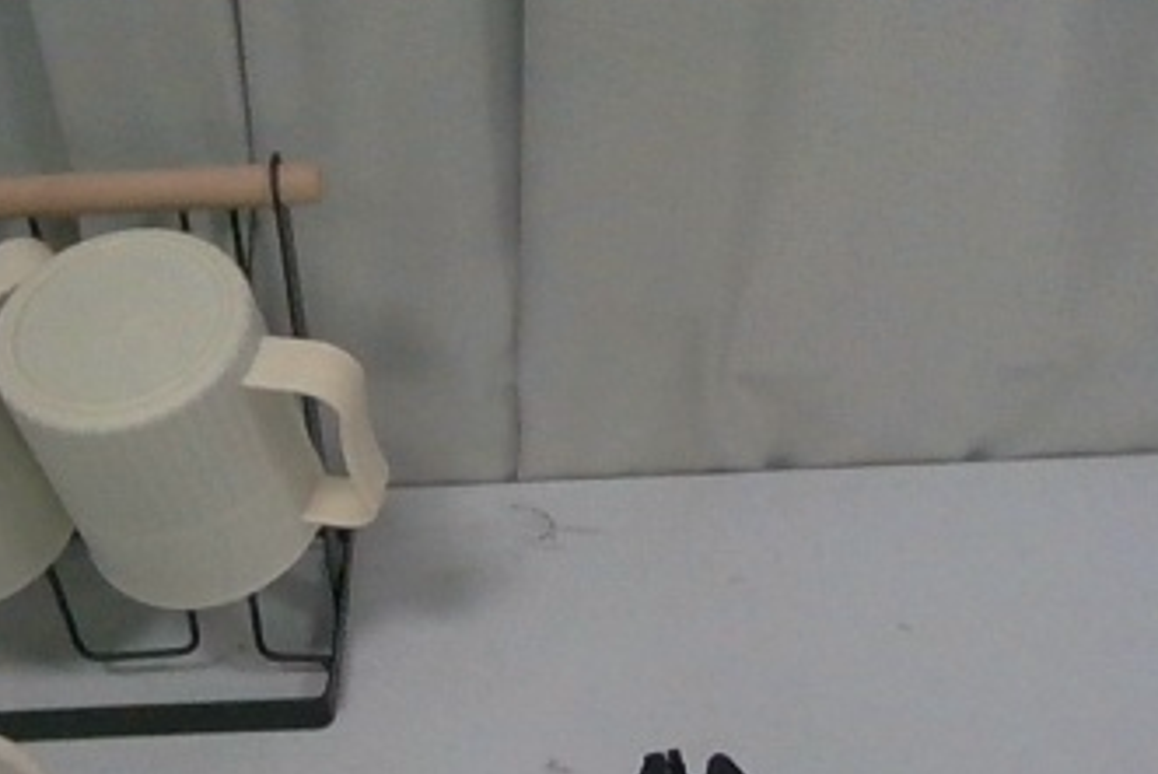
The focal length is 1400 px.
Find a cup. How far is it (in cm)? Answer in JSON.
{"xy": [141, 372], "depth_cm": 37.5}
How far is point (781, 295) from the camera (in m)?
0.539
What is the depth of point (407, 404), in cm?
56.4
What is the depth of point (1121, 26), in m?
0.480
